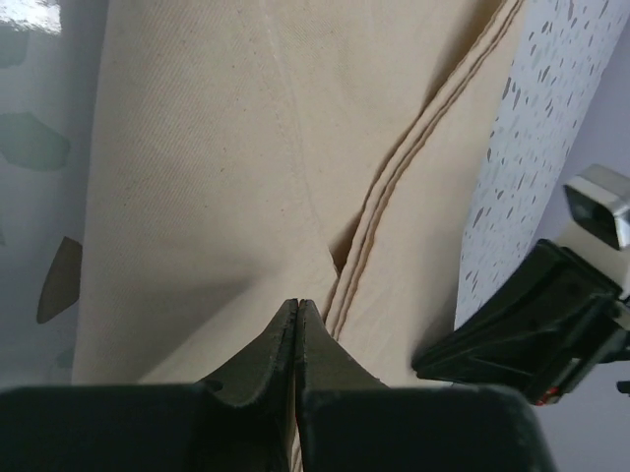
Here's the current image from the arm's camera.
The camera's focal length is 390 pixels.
Question: How much distance separates the camera from the spot at (x=505, y=217)?
a. 30.0 cm
b. 51.8 cm
Answer: b

Question: How far does the spot at (x=362, y=321) lie from the point of view of this shot?
a. 64.9 cm
b. 38.2 cm
c. 22.5 cm
d. 110.4 cm
Answer: c

Question: Estimate how far from the lens the spot at (x=48, y=44) is.
a. 9.0 cm
b. 17.4 cm
Answer: a

Question: Quick one: depth of the spot at (x=15, y=205)?
a. 9.8 cm
b. 4.0 cm
c. 15.2 cm
d. 6.3 cm
Answer: a

Question: From the camera, how far is the spot at (x=396, y=417)?
a. 6.4 cm
b. 3.2 cm
Answer: b

Question: Is the gap between the camera and the spot at (x=131, y=162) smaller than 20 cm?
a. No
b. Yes
Answer: b

